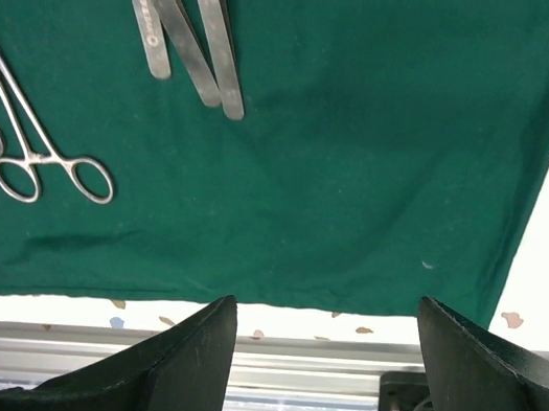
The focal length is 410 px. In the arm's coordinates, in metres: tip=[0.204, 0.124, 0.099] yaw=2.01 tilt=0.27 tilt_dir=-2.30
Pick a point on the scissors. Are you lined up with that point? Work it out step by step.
Scissors: pixel (32, 159)
Spot straight below the gripper: (346, 192)
Offset right in the image ≈ -0.176 m
Offset up in the image ≈ 0.013 m
Image right, in the arm's axes = (cos(yaw), sin(yaw)) = (cos(2.01), sin(2.01)) = (-0.425, 0.905)
Image up, in the arm's axes = (-sin(yaw), cos(yaw)) = (-0.905, -0.425)
Move = offset right × image right + offset up × image up = -0.176 × (-0.425, 0.905) + 0.013 × (-0.905, -0.425) = (0.063, -0.165) m
New position = tip + move = (0.204, 0.124) + (0.063, -0.165) = (0.267, -0.041) m
Length of the move = √(0.063² + (-0.165)²) = 0.177 m
Lined up (within 0.02 m)? 0.177 ≥ 0.02, so no
